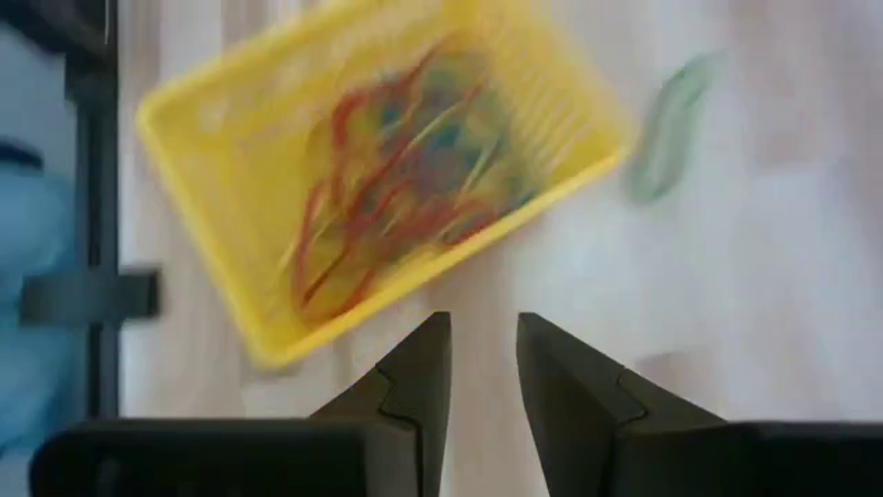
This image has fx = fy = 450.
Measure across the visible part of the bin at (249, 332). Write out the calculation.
Real span ≈ 15.3 cm
Opposite edges: (197, 240), (563, 44)
Span in pixels = √((563 − 197)² + (240 − 44)²) = 415 px
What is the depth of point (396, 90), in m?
0.220
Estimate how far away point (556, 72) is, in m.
0.175
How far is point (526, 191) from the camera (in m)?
0.213
